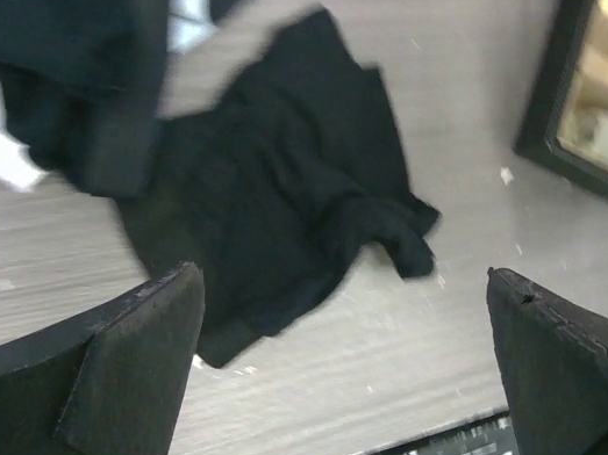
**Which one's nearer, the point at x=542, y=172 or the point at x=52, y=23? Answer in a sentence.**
The point at x=52, y=23 is in front.

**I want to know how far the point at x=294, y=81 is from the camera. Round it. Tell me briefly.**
Roughly 35 cm from the viewpoint.

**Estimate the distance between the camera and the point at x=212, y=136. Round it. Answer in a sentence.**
I'd say 34 cm.

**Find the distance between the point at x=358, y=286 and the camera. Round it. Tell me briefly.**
About 37 cm.

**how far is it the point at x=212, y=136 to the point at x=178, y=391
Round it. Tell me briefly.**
Straight line: 23 cm.

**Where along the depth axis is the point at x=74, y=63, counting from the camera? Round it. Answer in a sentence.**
I'd estimate 28 cm.

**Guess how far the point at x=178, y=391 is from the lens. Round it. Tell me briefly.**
Somewhere near 13 cm.

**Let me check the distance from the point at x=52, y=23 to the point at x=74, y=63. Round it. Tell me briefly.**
Best guess: 2 cm.

